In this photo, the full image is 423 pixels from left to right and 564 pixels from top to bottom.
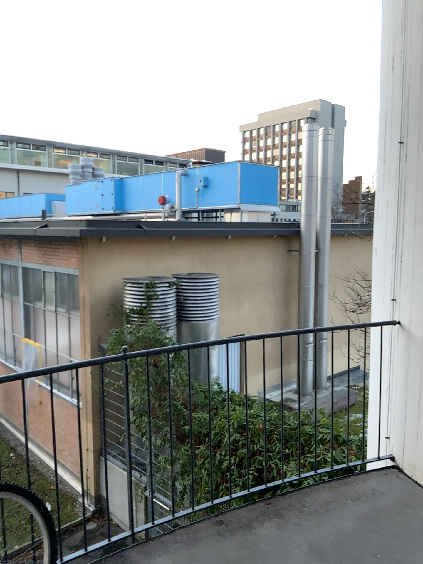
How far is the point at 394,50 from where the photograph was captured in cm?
320

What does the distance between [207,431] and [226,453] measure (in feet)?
0.69

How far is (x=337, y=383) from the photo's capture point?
3164 mm

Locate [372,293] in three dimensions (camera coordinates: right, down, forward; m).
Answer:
(1.21, 0.13, 3.54)

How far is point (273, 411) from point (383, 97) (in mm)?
2299

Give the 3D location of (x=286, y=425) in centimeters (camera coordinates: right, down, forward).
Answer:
(48, 95, 300)

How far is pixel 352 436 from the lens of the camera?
319 centimetres

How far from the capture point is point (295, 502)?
9.28 feet

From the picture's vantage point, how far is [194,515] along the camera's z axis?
2689 millimetres

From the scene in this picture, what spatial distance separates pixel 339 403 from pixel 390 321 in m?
0.67

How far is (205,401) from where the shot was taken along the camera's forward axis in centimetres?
272

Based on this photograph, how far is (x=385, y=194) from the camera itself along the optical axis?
11.1 feet

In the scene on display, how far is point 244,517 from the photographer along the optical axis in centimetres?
270

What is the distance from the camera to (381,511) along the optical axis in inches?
108

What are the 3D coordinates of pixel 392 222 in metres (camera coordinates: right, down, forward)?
(1.28, -0.37, 3.31)
